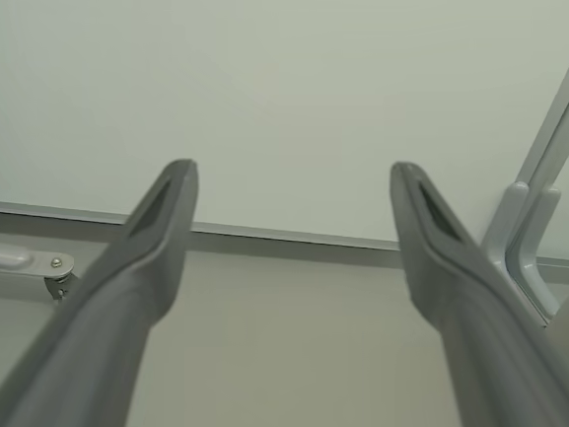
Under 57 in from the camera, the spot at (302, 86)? yes
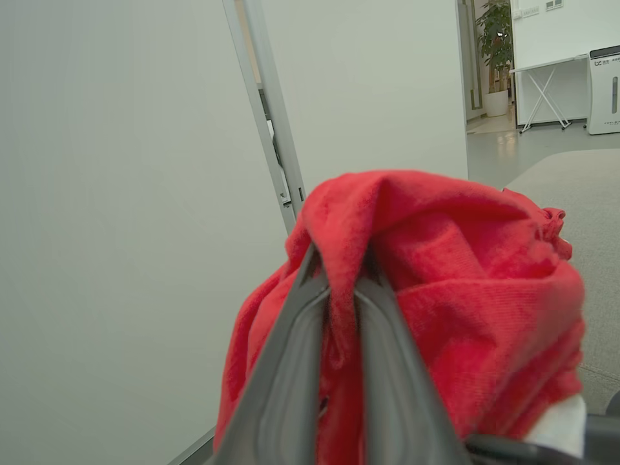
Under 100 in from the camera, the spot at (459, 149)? yes
